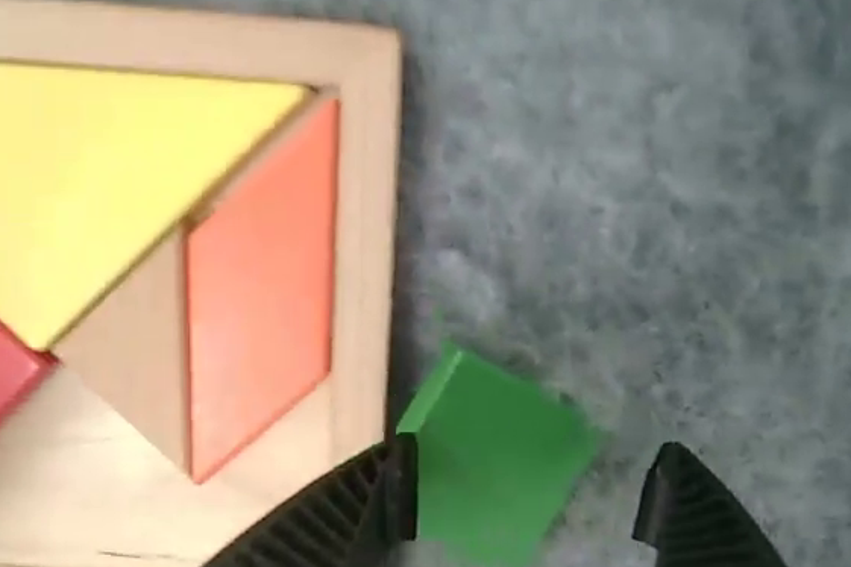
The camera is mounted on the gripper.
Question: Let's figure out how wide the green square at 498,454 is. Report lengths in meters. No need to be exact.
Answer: Just about 0.04 meters.

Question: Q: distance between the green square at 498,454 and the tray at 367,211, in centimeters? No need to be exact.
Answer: Roughly 5 centimeters.

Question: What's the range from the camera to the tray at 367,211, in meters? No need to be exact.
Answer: Estimated at 0.12 meters.

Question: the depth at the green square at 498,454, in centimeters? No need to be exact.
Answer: Around 13 centimeters.

